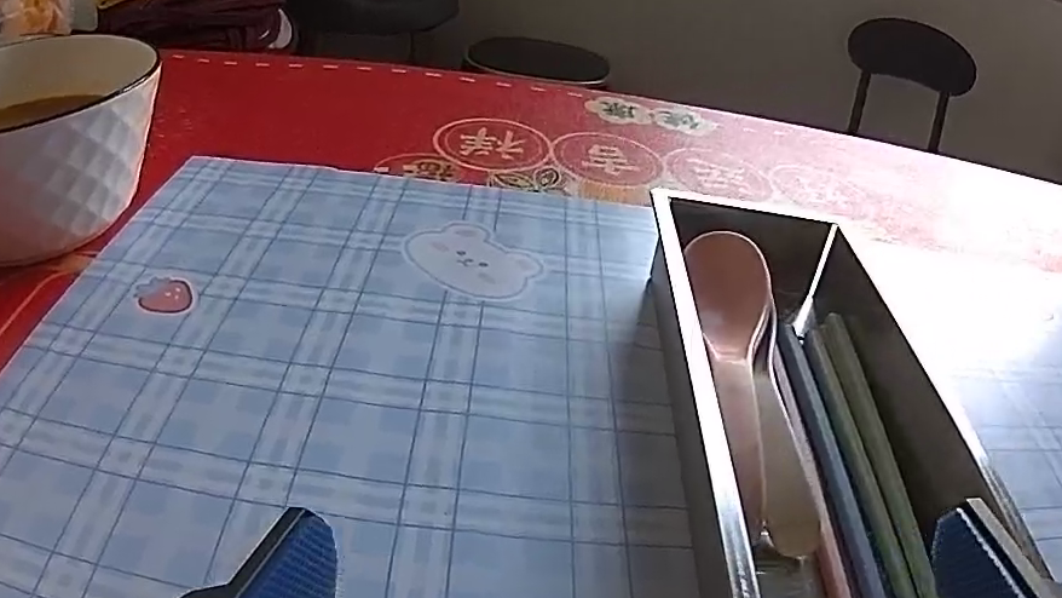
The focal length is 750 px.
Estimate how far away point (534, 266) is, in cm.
33.6
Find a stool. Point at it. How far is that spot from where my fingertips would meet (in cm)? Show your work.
Where the fingertips would meet: pixel (628, 490), depth ≈ 13.1 cm
Stool: pixel (497, 56), depth ≈ 110.9 cm
Ahead = object depth - fingertip depth = 110.9 - 13.1 = 97.8 cm
Right of the fingertips ≈ -20.5 cm
Down from the fingertips ≈ -40.8 cm
Distance = √(ahead² + right² + down²) = √(97.8² + (-20.5)² + (-40.8)²) = 107.9 cm
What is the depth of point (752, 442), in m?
0.223
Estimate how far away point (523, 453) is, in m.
0.237
